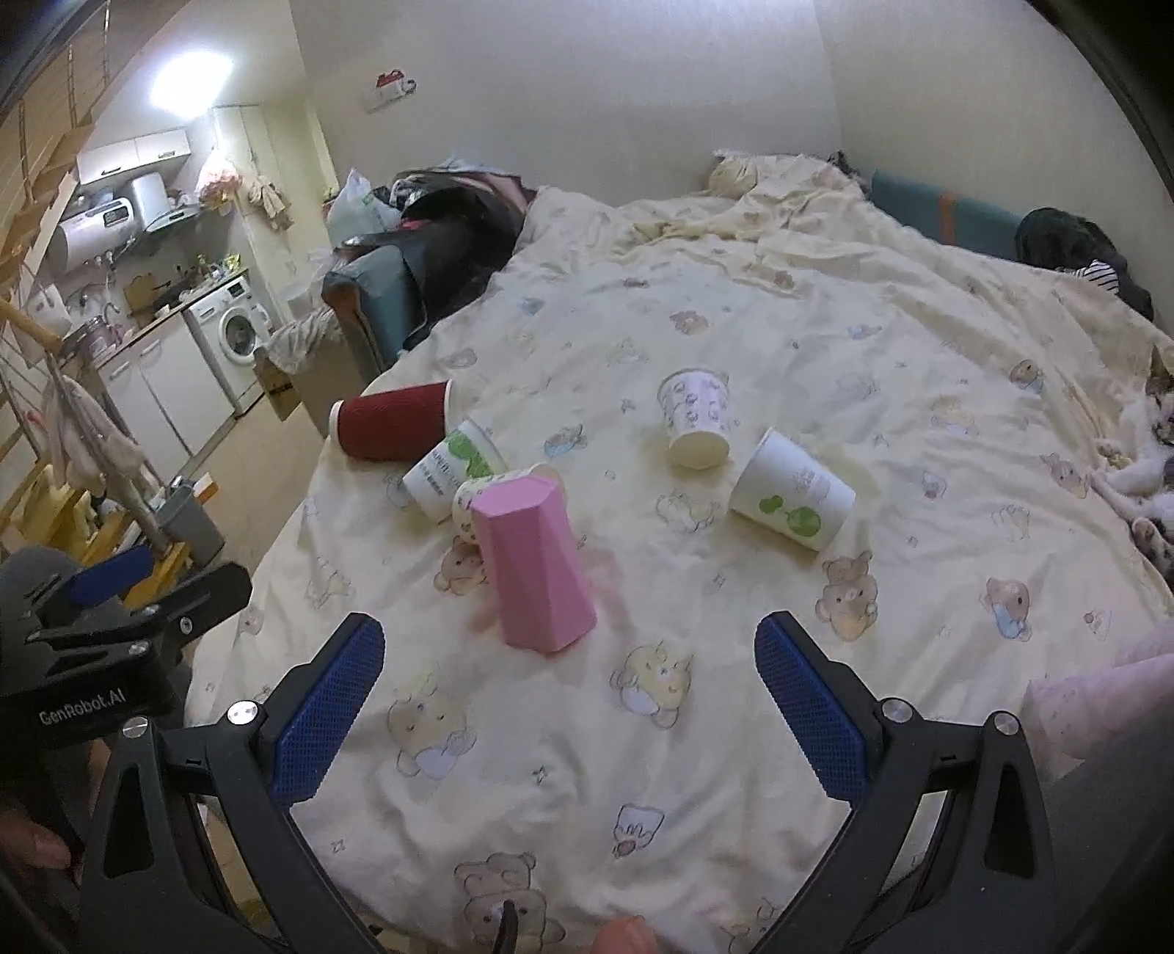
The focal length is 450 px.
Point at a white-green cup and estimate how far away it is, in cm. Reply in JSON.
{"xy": [452, 470], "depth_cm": 37.1}
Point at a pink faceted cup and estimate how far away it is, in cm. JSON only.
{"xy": [533, 562], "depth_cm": 24.9}
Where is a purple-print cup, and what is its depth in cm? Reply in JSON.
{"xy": [698, 419], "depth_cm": 36.4}
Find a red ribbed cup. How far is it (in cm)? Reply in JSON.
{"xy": [393, 430], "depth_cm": 41.3}
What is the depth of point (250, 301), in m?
2.259
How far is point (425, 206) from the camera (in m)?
1.093
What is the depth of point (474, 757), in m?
0.222
